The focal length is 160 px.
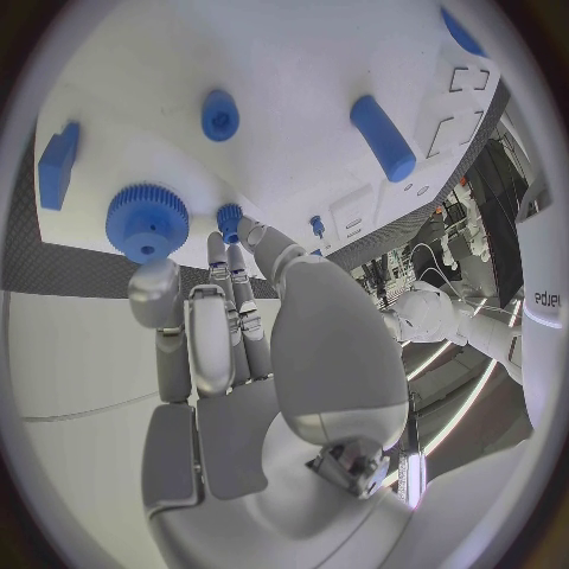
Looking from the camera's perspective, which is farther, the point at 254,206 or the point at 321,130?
the point at 254,206

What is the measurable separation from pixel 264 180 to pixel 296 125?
0.039 metres

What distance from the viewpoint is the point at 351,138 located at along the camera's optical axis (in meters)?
0.083

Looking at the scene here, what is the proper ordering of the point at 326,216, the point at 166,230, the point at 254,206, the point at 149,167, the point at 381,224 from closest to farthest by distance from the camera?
the point at 149,167
the point at 166,230
the point at 254,206
the point at 326,216
the point at 381,224

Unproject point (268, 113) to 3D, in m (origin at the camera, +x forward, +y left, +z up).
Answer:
(0.063, 0.005, 0.068)

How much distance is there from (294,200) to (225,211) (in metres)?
0.062

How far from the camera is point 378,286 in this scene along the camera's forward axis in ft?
2.454

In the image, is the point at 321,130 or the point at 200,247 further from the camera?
the point at 200,247

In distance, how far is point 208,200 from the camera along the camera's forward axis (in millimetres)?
106

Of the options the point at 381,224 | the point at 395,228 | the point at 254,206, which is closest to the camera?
the point at 254,206

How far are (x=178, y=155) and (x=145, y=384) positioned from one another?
3.763 feet

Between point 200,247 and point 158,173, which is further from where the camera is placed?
point 200,247

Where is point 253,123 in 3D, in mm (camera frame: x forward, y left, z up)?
(64, 13, 64)

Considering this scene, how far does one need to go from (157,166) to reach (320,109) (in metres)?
0.093

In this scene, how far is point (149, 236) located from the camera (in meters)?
0.081

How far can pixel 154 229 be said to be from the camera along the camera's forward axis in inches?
3.24

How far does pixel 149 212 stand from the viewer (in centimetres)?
7.6

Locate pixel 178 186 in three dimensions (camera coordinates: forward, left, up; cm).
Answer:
(8.4, 6.5, 5.0)

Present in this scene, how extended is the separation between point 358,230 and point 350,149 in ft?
0.562

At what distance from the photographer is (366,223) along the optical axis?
0.756ft

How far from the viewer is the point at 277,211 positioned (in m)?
0.146

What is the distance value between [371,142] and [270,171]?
64 millimetres

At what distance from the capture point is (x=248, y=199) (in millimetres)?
116
